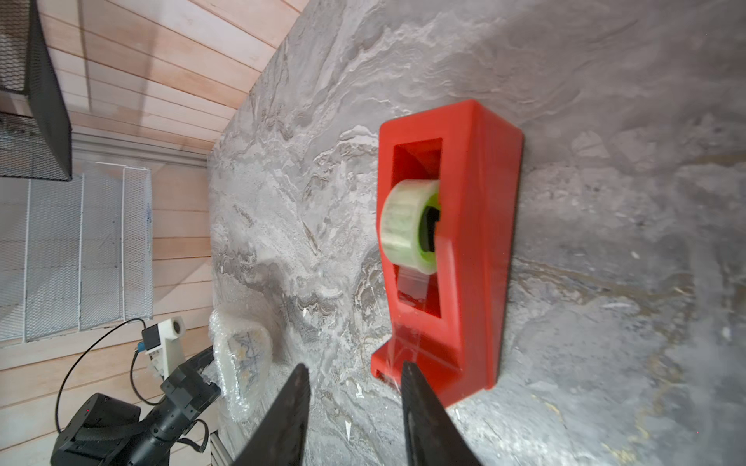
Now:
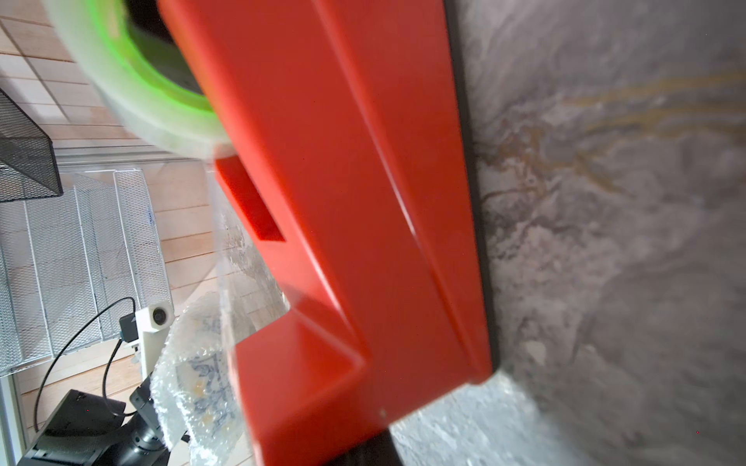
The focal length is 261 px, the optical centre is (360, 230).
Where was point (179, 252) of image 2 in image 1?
[163, 252]
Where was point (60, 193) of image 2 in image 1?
[69, 179]
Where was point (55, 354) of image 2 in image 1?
[26, 339]
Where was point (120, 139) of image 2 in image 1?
[129, 135]
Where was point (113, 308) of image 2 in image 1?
[92, 298]
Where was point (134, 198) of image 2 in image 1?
[135, 193]
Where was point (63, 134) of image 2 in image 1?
[78, 121]
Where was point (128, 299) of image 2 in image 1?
[110, 292]
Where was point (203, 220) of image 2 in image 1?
[195, 224]
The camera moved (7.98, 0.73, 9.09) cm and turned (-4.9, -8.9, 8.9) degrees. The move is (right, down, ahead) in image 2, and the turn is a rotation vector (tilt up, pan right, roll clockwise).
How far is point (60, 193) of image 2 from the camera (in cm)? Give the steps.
Same point in image 1: (69, 179)
Lens distortion: small
With the camera's turn undone = (69, 179) rotated by (4.9, 8.9, -8.9) degrees = (139, 202)
Disparity in x = 139 − 60 = 79 px
Pixels from centre = 139 − 360 = -221 px
Depth = (focal length × move right − pixels from centre × move ahead) ÷ disparity = (261 × 7.98 − (-221) × 9.09) ÷ 79 = (2082.78 − (-2008.89)) ÷ 79 = 4091.67 ÷ 79 = 51.8 cm
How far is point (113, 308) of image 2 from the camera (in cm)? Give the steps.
Same point in image 1: (92, 298)
Lens distortion: small
With the camera's turn undone = (92, 298) rotated by (4.9, 8.9, -8.9) degrees = (178, 299)
Disparity in x = 178 − 113 = 65 px
Pixels from centre = 178 − 360 = -182 px
Depth = (focal length × move right − pixels from centre × move ahead) ÷ disparity = (261 × 7.98 − (-182) × 9.09) ÷ 65 = (2082.78 − (-1654.38)) ÷ 65 = 3737.16 ÷ 65 = 57.5 cm
